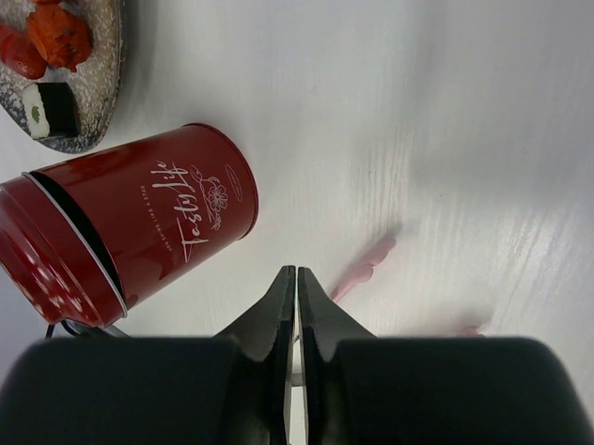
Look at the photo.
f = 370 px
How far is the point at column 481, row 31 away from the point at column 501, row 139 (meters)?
0.040 meters
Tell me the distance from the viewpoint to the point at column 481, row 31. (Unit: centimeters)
13.2 centimeters
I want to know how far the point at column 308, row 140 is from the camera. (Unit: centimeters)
19.4 centimeters
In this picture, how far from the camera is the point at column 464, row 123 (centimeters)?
14.8 centimeters
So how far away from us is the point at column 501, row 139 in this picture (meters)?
0.143 meters
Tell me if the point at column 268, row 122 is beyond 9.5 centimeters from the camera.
yes
